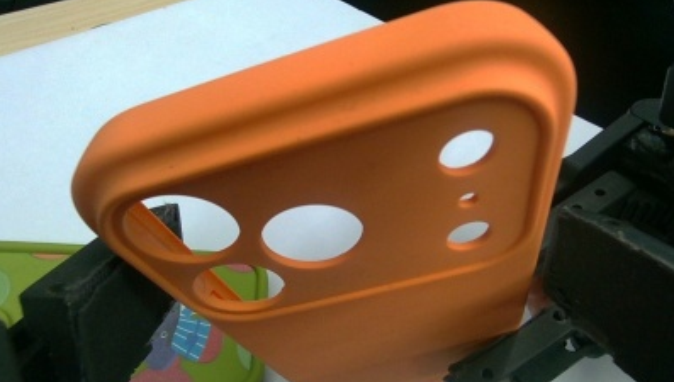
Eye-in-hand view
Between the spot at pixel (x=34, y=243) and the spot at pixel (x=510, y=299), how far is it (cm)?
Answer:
about 21.6 centimeters
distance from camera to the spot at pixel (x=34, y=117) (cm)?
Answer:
about 24.8 centimeters
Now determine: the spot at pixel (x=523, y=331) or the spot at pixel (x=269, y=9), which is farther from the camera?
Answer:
the spot at pixel (x=269, y=9)
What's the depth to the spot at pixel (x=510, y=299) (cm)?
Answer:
about 9.4 centimeters
